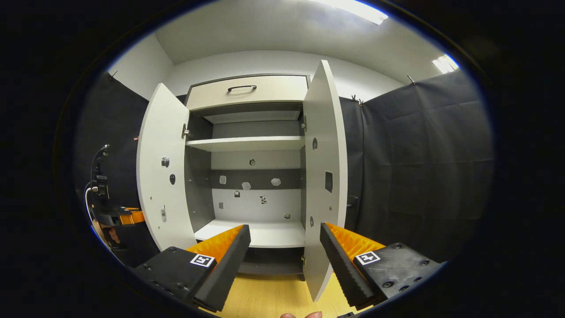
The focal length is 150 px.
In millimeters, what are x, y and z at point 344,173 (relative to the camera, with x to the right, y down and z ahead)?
(90, 18, 196)

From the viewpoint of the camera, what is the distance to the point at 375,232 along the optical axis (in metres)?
0.760

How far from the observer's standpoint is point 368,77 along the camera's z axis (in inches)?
53.34

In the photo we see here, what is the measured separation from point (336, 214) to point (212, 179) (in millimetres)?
690

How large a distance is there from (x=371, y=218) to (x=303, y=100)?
1.005 m

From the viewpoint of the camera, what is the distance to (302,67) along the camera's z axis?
3.943 feet

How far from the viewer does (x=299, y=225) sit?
64.0 cm

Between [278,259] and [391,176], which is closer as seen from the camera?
[278,259]

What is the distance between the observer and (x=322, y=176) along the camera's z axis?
28.2cm

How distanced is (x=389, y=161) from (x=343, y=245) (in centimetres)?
99.4

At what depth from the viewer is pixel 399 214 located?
2.065 ft

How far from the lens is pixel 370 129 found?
100.1 centimetres

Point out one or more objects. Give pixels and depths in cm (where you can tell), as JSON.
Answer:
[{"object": "white shoe cabinet", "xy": [247, 145]}, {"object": "light wooden floor", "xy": [265, 300]}, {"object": "dark handle", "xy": [242, 88], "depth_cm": 47.8}]

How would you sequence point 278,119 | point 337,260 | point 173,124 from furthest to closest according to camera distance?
point 278,119 → point 173,124 → point 337,260

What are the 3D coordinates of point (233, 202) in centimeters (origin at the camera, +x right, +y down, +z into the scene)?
(-26.9, 24.4, 70.2)

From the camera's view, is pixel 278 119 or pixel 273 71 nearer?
pixel 278 119

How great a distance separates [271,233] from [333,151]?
1.704 feet

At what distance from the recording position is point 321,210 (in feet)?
0.925
